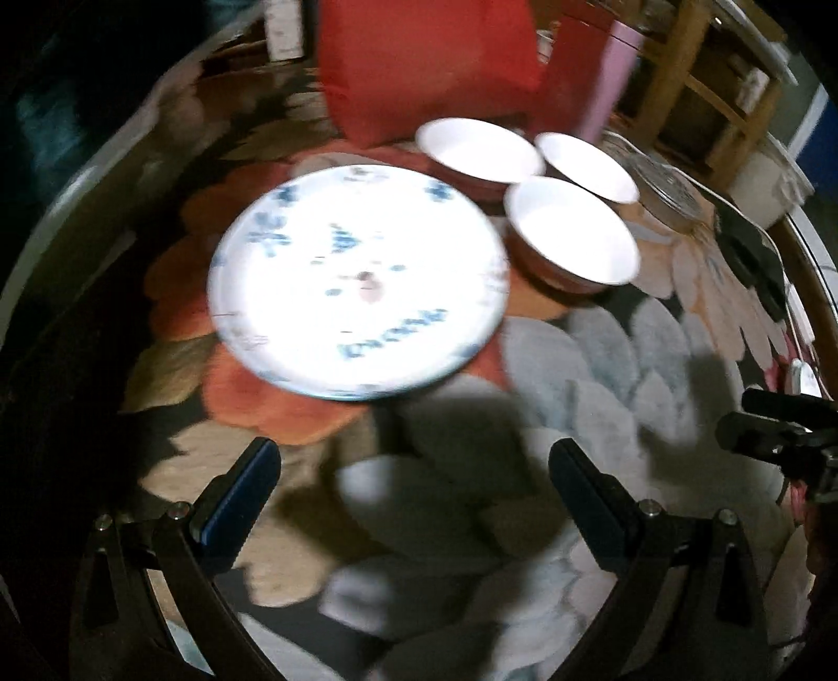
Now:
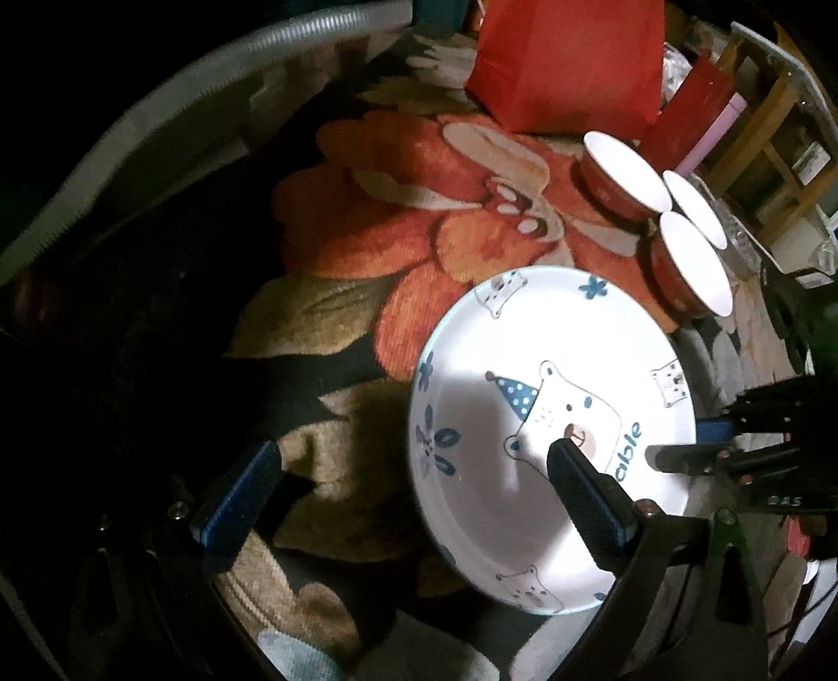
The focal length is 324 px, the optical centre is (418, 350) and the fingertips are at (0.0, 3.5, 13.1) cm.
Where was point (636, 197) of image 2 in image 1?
[477, 176]
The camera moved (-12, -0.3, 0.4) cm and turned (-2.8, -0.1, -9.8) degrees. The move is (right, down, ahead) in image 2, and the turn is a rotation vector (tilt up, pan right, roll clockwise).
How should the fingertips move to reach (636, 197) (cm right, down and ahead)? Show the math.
In image 1: (477, 176)
Lens distortion: too large to triangulate
Depth by eye ≈ 20.8 cm
Right of the camera ≈ 18.7 cm
Down from the camera ≈ -13.1 cm
From the fingertips = (right, down, depth) - fingertips = (18.7, -13.1, 20.8) - (0.0, 3.5, 13.1) = (18.7, -16.6, 7.7) cm
Between the fingers? no
